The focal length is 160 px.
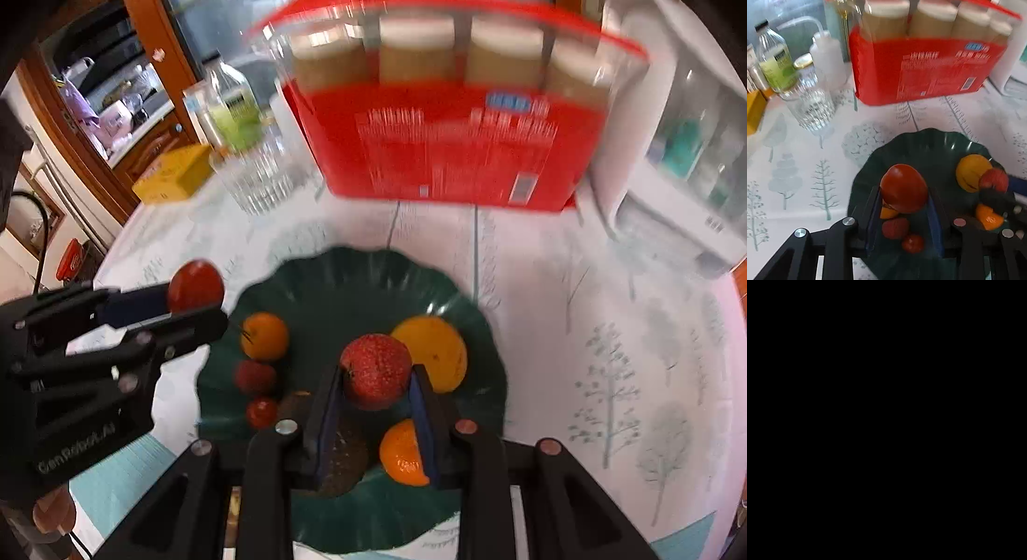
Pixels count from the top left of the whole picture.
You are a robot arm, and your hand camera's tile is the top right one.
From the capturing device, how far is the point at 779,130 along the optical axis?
0.283 metres

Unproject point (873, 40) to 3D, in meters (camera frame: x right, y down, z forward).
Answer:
(-0.018, -0.121, 0.171)

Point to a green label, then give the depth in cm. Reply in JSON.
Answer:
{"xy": [775, 63], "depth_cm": 25.2}

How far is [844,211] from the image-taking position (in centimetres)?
20.7

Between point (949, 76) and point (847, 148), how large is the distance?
0.709 ft

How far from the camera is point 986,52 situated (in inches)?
8.25

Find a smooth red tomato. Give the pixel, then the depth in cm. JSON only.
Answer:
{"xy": [904, 192], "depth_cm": 10.2}

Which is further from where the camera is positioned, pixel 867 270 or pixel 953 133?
pixel 953 133

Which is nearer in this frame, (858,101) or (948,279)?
(948,279)

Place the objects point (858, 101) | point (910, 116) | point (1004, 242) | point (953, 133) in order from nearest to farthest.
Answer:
point (1004, 242)
point (953, 133)
point (910, 116)
point (858, 101)

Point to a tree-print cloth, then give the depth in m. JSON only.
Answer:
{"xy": [778, 172], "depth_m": 0.237}

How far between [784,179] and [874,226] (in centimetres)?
22.5

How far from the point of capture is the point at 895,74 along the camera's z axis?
23.0cm

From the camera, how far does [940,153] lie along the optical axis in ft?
0.781

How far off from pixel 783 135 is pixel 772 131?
41 mm

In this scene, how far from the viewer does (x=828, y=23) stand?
319 mm

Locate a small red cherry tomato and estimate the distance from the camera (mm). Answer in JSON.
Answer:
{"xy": [913, 243], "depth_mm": 161}

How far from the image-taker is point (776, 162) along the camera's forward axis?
0.808ft

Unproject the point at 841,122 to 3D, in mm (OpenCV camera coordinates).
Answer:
(-84, -32, 287)

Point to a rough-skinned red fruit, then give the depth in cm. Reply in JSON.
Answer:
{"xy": [994, 180], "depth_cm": 12.6}

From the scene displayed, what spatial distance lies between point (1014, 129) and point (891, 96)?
0.277 m

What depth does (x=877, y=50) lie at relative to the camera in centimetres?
18.3

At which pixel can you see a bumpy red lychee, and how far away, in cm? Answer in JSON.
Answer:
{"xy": [895, 228], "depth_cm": 16.8}
